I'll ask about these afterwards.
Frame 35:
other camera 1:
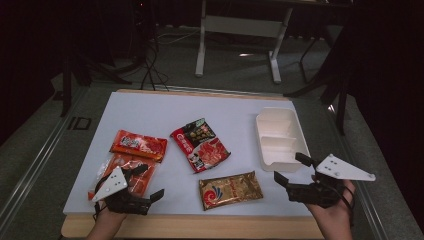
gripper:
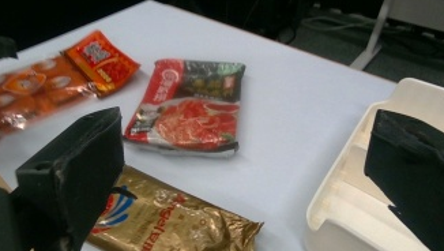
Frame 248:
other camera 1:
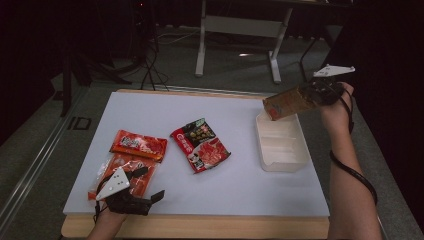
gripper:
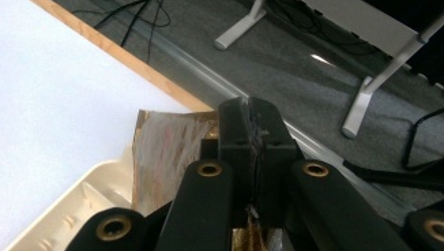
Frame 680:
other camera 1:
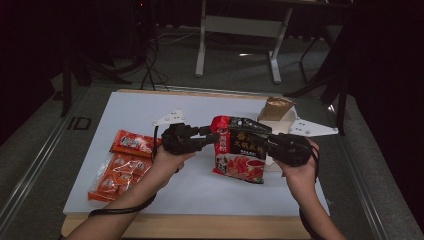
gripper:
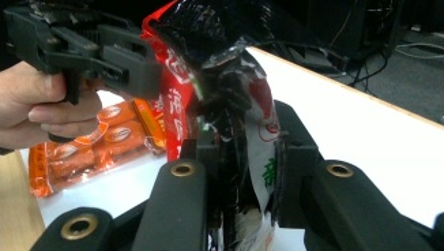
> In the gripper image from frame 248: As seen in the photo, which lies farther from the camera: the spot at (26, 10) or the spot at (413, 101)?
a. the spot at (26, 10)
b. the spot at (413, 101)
b
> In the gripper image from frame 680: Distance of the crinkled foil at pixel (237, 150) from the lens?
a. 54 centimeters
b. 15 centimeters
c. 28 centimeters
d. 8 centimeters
d
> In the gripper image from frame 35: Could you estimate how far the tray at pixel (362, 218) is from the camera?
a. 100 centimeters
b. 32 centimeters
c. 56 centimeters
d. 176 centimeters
b
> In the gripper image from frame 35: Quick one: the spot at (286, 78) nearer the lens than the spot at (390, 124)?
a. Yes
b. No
b
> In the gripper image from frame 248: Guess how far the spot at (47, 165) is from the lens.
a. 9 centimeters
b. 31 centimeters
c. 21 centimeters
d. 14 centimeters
b
